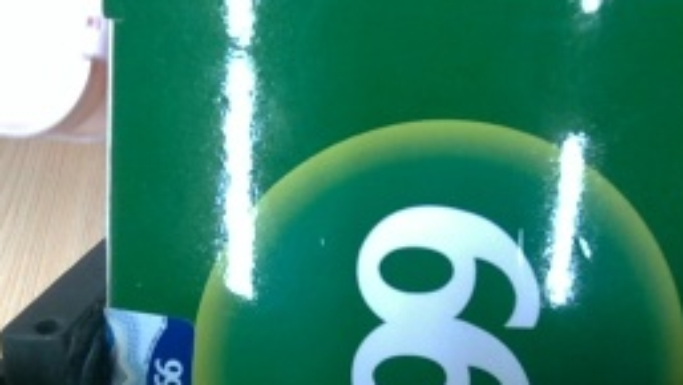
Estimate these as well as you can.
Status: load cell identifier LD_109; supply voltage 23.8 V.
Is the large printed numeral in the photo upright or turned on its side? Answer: Turned on its side
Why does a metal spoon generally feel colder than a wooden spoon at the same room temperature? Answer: Metal conducts heat away from the hand more quickly than wood does.
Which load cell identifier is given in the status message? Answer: LD_109
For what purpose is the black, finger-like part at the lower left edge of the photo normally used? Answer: Gripping objects
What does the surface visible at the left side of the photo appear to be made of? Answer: Light-coloured wood
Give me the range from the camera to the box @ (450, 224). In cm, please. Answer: 6.7 cm.
